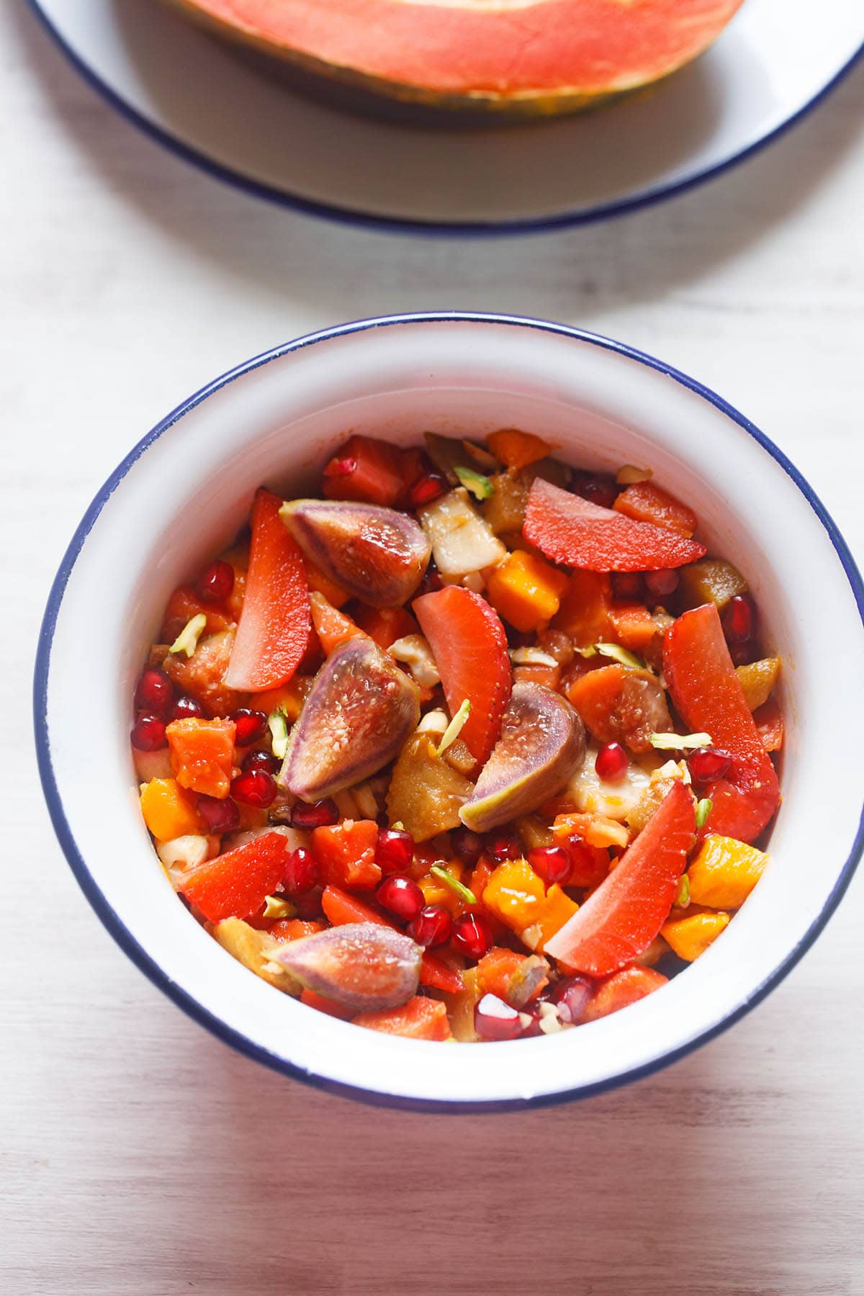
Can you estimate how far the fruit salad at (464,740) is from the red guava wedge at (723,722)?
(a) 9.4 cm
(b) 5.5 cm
(b)
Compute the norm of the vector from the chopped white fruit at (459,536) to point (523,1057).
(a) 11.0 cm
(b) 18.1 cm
(a)
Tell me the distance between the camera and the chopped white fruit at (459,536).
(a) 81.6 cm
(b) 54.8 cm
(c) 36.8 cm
(c)
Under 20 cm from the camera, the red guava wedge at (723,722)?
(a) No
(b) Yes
(a)
